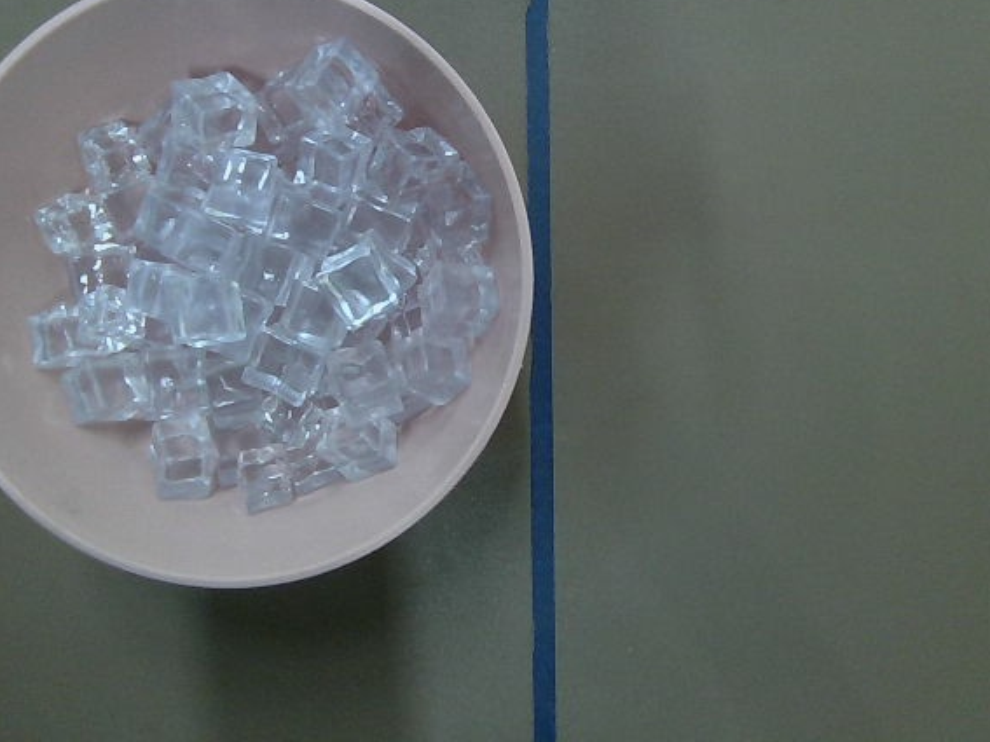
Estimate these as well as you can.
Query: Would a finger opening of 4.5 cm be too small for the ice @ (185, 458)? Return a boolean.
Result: false
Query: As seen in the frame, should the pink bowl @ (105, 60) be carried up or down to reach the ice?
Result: down
